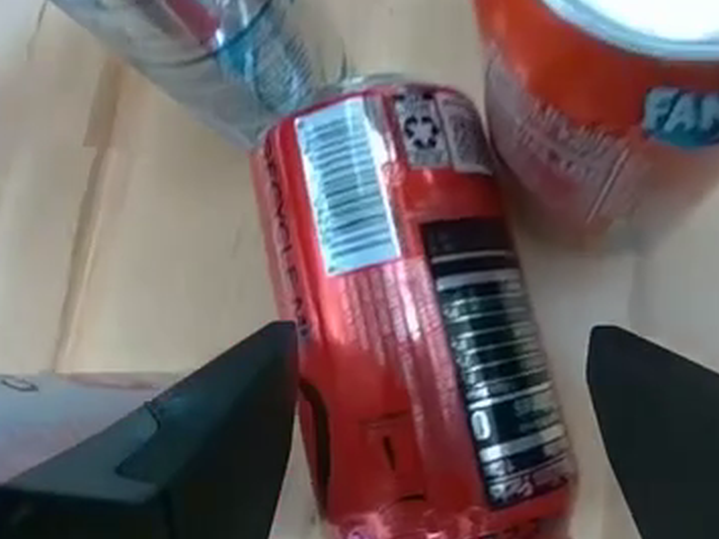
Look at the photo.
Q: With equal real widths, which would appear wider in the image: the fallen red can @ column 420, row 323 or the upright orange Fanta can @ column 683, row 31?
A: the upright orange Fanta can
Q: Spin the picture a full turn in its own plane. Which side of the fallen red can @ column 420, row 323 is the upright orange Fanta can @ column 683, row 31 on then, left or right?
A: right
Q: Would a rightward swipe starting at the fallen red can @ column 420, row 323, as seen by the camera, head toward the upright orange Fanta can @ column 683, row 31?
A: yes
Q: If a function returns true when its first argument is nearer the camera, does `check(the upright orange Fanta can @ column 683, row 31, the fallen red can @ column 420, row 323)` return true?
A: yes
